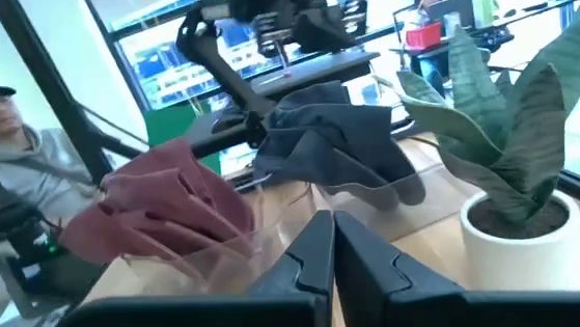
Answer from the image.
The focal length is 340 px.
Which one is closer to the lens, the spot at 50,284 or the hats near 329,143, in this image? The hats near 329,143.
